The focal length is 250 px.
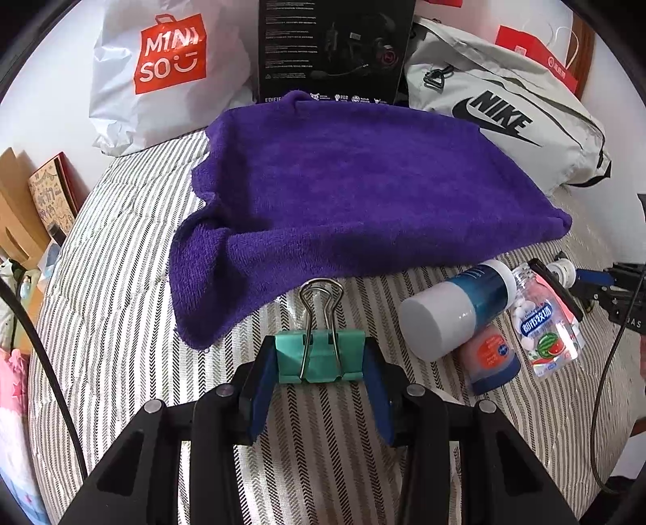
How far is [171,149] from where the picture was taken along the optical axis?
0.235 meters

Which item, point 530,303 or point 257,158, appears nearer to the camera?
point 530,303

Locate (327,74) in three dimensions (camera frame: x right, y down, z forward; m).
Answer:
(0.011, -0.291, 0.260)

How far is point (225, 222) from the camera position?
12.2 cm

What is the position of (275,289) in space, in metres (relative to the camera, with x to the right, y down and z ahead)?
(-0.025, 0.005, 0.139)

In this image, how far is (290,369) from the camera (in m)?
0.112

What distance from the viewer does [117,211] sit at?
0.177 metres

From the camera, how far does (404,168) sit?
216mm

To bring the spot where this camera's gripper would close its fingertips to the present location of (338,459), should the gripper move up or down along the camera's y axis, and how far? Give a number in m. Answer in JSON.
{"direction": "down", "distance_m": 0.051}

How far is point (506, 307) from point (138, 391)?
22.3 cm

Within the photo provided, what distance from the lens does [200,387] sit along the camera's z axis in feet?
0.363

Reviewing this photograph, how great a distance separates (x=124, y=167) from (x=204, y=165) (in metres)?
0.191

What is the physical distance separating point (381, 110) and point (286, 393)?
30.9cm

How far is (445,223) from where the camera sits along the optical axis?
132mm

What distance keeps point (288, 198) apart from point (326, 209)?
0.031 metres

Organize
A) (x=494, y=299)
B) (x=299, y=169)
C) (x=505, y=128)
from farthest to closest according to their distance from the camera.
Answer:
(x=505, y=128) → (x=299, y=169) → (x=494, y=299)

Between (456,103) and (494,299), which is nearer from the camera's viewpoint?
(494,299)

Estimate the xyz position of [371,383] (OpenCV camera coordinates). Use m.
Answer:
(0.021, 0.043, 0.095)

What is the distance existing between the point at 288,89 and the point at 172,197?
0.766 feet

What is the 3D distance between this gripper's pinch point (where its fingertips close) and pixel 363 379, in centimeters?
3.0

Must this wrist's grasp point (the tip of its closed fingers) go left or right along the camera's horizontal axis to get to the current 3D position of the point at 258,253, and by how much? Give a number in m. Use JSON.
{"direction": "left", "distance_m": 0.029}

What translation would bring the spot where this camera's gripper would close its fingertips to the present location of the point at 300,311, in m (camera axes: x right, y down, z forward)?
(-0.010, -0.018, 0.007)

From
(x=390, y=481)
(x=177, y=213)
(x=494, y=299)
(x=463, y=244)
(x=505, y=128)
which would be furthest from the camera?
(x=505, y=128)

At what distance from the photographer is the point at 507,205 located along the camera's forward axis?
20.8 centimetres

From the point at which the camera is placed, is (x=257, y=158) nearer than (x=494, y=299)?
No

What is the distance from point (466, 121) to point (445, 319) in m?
0.330

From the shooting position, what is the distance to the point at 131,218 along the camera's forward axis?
0.173m
